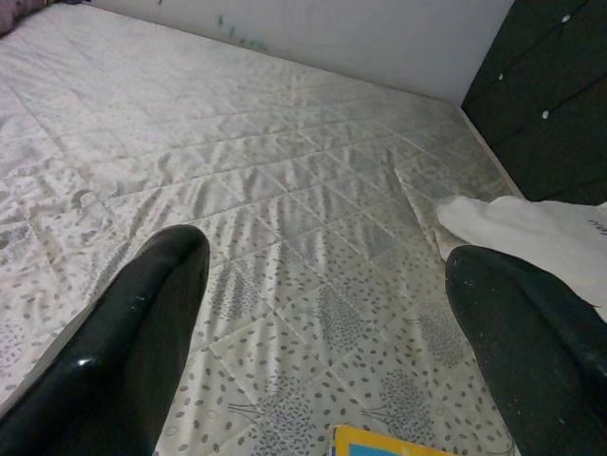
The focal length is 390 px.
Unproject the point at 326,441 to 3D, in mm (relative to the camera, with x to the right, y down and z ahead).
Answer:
(19, 220, 391)

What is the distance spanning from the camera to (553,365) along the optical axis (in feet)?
0.208

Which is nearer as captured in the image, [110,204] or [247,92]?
[110,204]

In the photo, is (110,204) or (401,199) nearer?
(110,204)

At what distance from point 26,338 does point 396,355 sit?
0.420 m

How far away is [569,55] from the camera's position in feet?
2.824

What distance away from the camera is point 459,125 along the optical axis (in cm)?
117.0

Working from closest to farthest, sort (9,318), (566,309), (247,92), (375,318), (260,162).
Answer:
(566,309)
(9,318)
(375,318)
(260,162)
(247,92)

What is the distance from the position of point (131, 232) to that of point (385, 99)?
92.0 cm

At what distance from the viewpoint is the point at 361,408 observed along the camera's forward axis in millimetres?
428

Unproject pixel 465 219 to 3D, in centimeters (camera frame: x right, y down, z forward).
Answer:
(25.0, -1.1, 60.9)

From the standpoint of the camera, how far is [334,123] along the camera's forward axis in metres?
0.974

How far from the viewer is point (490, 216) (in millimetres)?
601

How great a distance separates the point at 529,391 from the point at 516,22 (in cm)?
129.2

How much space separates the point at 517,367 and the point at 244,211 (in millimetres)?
574

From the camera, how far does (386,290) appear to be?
578 millimetres

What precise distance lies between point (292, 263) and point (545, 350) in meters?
0.506

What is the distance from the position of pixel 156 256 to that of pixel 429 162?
36.85 inches

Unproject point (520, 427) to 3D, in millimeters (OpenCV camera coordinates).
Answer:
(41, 39, 74)

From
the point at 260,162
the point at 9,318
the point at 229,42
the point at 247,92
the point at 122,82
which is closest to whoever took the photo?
the point at 9,318

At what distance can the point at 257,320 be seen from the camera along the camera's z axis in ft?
1.565

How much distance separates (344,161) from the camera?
83.7 centimetres

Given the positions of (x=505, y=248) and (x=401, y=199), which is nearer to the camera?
(x=505, y=248)
